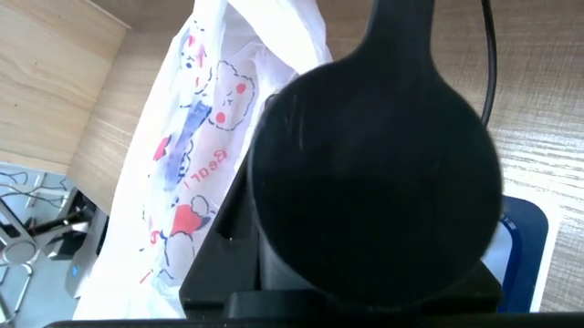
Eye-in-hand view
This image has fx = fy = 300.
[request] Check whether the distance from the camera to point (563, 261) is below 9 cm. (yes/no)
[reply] No.
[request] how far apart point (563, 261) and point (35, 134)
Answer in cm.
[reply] 70.0
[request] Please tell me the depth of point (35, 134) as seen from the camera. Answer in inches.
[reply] 20.1
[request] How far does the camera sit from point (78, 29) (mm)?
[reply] 506
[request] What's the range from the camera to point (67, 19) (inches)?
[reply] 19.4
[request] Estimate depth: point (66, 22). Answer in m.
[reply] 0.493
